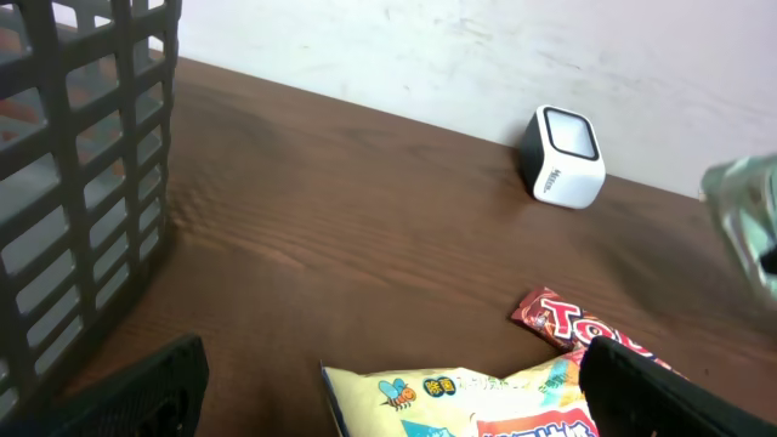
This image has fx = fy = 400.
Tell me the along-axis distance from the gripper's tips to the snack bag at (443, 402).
Still 6.9 centimeters.
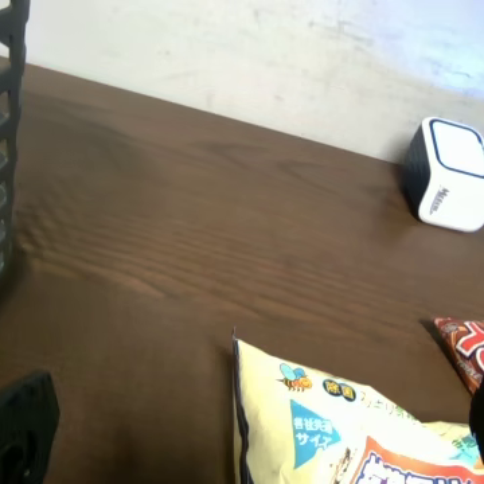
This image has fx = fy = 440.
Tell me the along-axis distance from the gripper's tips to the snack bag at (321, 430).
Still 7.1 centimeters.
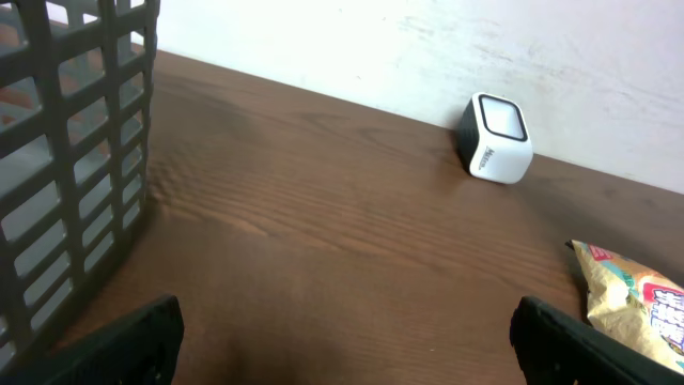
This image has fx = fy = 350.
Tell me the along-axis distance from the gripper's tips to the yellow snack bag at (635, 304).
Still 16.8 centimeters.
